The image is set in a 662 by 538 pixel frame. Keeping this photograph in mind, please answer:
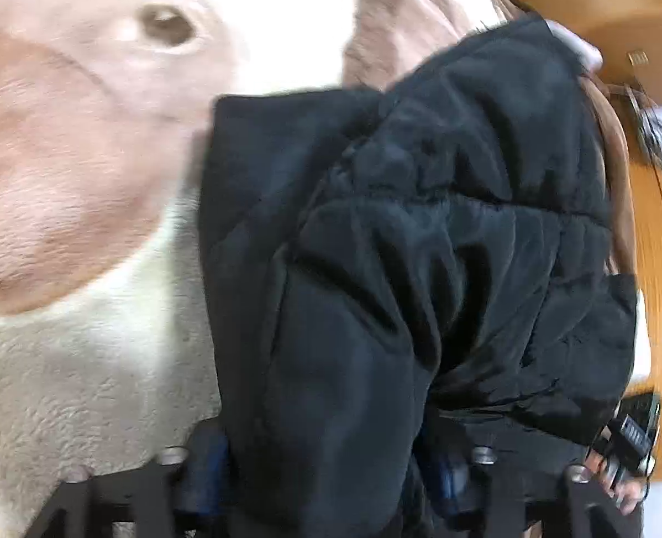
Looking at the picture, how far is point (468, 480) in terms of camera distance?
0.211ft

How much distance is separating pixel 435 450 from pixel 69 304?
13.5 cm

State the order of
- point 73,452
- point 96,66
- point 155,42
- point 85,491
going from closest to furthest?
point 85,491 < point 73,452 < point 96,66 < point 155,42

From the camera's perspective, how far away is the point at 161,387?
4.74 inches

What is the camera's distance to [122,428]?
0.106m

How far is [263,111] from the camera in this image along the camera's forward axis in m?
0.132

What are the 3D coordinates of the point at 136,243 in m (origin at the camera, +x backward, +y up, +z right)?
(-0.123, 0.012, -0.079)

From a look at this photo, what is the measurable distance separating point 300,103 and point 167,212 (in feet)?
0.241

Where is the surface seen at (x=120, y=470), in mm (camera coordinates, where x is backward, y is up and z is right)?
(-101, -79, -86)

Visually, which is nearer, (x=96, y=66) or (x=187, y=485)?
(x=187, y=485)

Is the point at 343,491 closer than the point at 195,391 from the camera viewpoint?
Yes

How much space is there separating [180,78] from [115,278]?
10.5cm

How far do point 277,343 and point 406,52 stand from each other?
30.2cm

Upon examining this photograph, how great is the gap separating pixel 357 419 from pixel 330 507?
22 millimetres

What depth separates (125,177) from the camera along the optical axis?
122 mm

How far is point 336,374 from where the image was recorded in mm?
73

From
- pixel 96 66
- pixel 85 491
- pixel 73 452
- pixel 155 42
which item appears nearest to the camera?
pixel 85 491

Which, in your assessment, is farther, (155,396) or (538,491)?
(155,396)

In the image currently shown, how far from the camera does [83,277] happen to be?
107mm

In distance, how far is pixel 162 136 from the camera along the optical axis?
5.28 inches

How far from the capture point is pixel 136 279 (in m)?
0.121

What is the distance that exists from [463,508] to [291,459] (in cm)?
4.1

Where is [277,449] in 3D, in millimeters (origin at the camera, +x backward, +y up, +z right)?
(-71, -42, -13)
